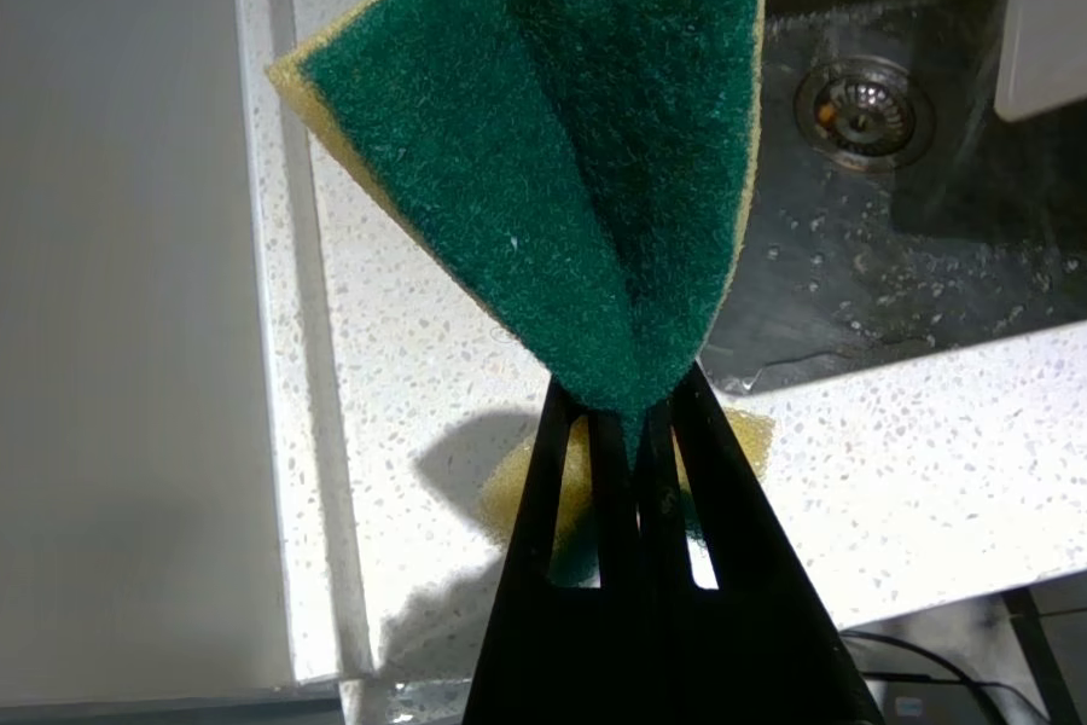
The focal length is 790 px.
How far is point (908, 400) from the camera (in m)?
0.338
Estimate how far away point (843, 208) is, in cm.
63.2
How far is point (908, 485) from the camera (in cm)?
32.5
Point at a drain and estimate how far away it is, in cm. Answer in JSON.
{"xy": [862, 106], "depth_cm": 67.1}
